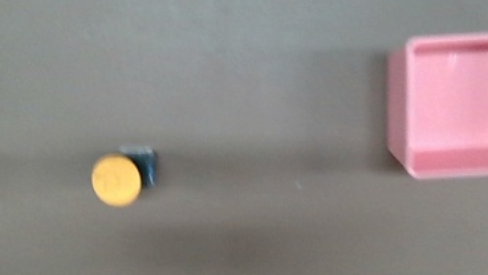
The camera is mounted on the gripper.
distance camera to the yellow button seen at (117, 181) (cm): 40.1
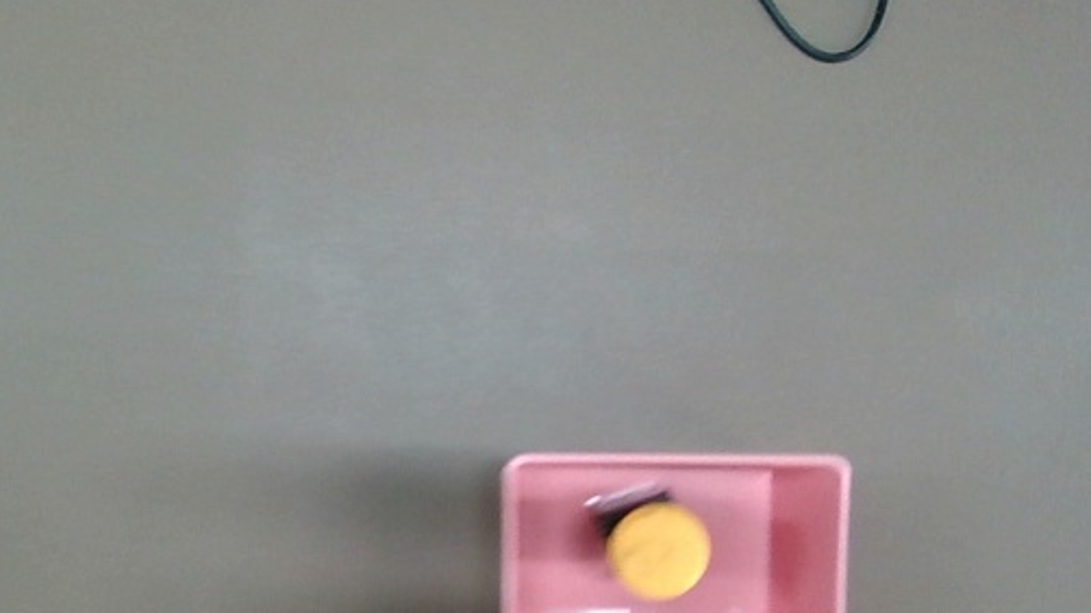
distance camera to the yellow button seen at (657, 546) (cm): 34.4
